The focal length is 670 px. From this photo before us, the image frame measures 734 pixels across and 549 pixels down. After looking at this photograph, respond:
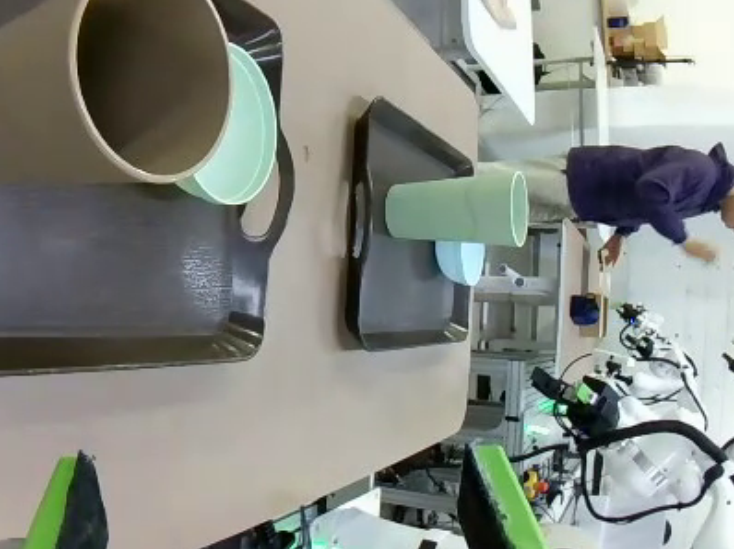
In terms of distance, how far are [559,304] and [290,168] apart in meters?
1.88

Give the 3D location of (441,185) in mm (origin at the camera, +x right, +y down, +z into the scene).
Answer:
(88, -104, 774)

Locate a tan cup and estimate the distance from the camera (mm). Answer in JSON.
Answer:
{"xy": [71, 74], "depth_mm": 199}

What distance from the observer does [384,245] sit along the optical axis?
80.9cm

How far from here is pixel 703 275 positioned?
4114mm

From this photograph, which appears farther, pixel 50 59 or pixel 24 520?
pixel 24 520

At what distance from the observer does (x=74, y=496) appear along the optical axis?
116 mm

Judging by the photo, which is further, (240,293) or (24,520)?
(240,293)

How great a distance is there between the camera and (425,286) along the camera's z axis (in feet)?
3.06

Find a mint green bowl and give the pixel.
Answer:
[240, 129]

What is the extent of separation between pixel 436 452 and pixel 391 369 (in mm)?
2026

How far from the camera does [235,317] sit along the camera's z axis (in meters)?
0.54

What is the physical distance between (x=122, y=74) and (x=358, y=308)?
452 mm

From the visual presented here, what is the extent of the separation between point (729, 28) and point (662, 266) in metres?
1.70

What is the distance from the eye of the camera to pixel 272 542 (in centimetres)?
81.0

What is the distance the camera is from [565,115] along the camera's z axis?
3991 mm

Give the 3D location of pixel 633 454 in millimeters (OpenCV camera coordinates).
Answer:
(484, 323, 1118)

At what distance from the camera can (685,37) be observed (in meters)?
4.03

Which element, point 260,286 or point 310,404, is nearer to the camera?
point 260,286
